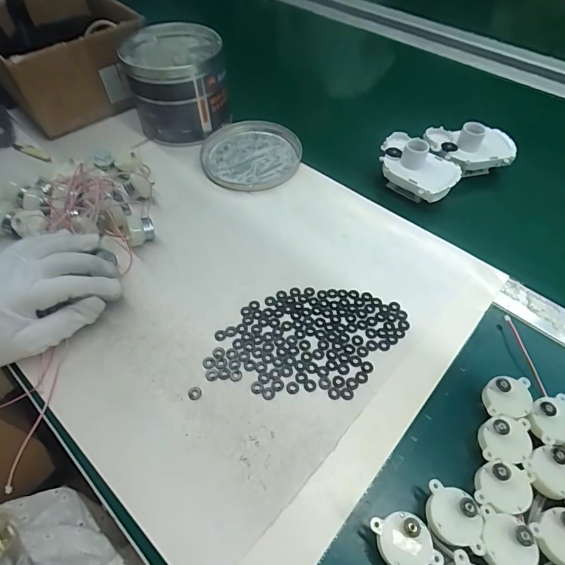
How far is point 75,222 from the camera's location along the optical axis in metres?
0.384

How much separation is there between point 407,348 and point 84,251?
1.013ft

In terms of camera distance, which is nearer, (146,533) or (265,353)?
(146,533)

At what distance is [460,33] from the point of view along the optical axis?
0.686 metres

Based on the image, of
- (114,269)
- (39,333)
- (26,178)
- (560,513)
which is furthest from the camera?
(26,178)

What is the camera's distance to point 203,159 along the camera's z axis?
0.488 m

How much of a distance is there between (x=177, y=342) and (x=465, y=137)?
412 millimetres

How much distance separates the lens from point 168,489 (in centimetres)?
27.5

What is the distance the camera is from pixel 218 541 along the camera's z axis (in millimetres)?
258

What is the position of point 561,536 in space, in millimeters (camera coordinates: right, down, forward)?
(175, 159, 235)

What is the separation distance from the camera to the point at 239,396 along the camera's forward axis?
1.028ft

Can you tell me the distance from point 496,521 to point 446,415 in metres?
0.081

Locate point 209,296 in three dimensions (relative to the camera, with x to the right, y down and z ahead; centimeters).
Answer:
(-7.2, 1.4, 37.3)

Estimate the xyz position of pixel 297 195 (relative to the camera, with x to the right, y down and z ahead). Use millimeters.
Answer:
(18, -105, 454)

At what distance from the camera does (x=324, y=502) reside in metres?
0.268

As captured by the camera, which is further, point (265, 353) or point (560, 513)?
point (265, 353)

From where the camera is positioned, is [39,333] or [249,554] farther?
[39,333]

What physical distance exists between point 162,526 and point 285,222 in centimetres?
30.2

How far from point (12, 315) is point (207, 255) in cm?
17.9

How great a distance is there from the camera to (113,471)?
0.282 metres

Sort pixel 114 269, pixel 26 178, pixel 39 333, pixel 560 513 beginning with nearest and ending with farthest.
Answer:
pixel 560 513 → pixel 39 333 → pixel 114 269 → pixel 26 178

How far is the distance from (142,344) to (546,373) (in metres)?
0.360

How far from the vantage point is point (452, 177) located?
42.8cm
